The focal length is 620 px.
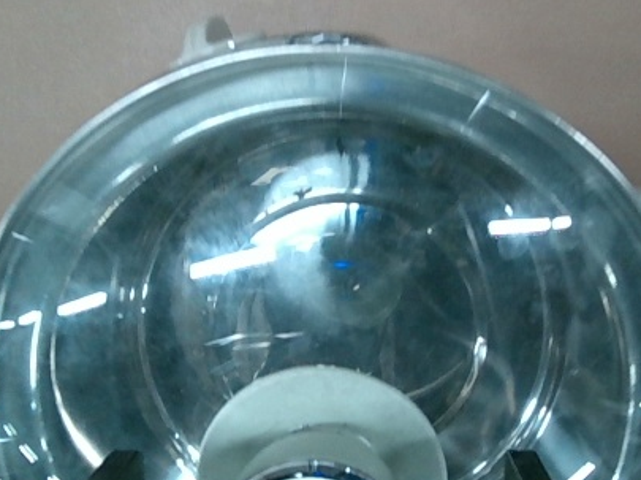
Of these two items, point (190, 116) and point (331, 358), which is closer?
point (190, 116)

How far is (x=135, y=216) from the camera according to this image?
8.01 inches

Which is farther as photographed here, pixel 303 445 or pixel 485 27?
pixel 485 27

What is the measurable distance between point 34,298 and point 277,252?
7.9 cm

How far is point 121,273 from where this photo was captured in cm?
21.0

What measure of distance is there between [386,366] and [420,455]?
0.06m

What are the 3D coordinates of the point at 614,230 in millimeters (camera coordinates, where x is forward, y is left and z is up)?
(183, -91, 3)

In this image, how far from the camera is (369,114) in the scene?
0.19m

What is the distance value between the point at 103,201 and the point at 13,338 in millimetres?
53

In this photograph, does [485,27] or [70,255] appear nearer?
[70,255]

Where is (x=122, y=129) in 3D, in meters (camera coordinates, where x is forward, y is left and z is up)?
(0.185, 0.058, 0.033)

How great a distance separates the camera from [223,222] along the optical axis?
0.21 meters

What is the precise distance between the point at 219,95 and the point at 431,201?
0.250 feet

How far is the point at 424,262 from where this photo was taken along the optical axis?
0.688 ft

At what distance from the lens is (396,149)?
19.6 centimetres

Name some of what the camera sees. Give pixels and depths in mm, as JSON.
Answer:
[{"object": "lid", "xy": [329, 257], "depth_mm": 211}]

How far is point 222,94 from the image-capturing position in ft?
0.60

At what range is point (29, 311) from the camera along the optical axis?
20.2cm
